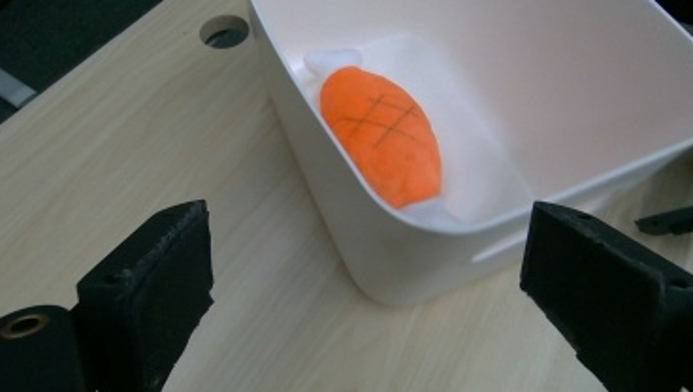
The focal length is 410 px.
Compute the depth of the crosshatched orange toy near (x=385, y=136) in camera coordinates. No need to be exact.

Its depth is about 29 cm.

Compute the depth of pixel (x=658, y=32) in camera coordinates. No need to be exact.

Its depth is about 23 cm.

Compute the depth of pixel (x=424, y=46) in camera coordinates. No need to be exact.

Its depth is about 39 cm.

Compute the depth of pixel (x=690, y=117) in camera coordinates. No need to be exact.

Its depth is about 22 cm.

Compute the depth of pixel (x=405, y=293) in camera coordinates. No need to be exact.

Its depth is about 25 cm.

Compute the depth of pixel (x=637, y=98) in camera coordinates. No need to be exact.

Its depth is about 25 cm.

